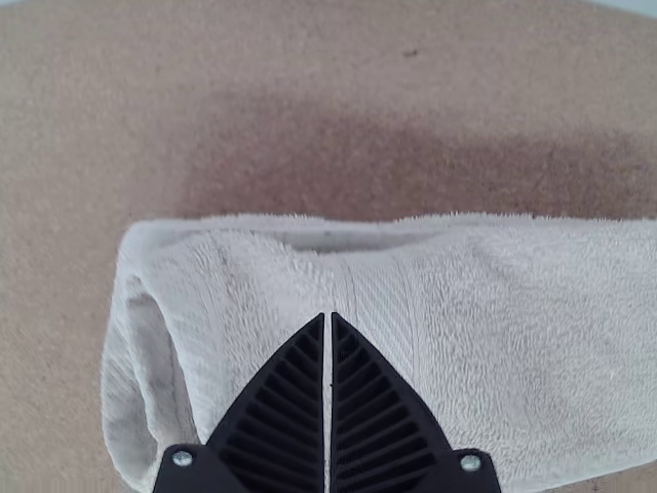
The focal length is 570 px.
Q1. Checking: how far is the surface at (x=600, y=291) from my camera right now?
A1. Close to 19.7 centimetres.

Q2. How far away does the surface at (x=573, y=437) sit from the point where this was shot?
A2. 18.9 centimetres.

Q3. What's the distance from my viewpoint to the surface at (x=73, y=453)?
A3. It's 21.7 centimetres away.

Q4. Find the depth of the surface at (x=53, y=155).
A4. The surface at (x=53, y=155) sits about 22.7 centimetres away.

